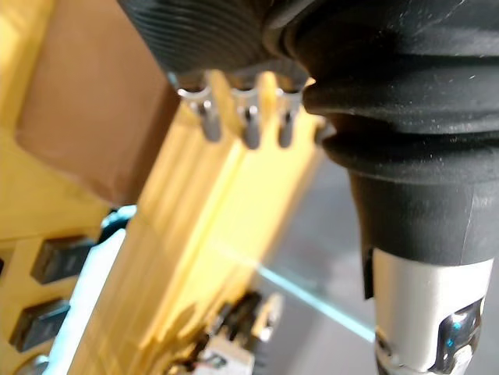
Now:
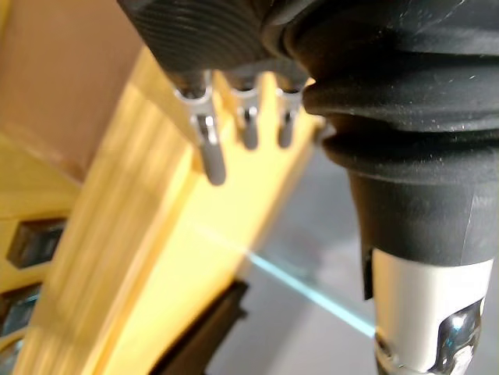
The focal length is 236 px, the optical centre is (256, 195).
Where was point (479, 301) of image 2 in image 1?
on the gripper
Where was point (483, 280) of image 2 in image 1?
on the gripper
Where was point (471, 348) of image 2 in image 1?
on the gripper
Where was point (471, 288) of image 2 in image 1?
on the gripper
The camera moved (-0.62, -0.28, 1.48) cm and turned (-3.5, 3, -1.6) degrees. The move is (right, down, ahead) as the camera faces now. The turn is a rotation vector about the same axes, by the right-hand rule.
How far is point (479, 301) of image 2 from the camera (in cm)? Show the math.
Match in image 1: it moves with the camera, so can't triangulate
Depth by eye ≈ 7.0 cm
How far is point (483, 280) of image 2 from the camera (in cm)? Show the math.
Match in image 1: it moves with the camera, so can't triangulate
Depth by eye ≈ 6.7 cm
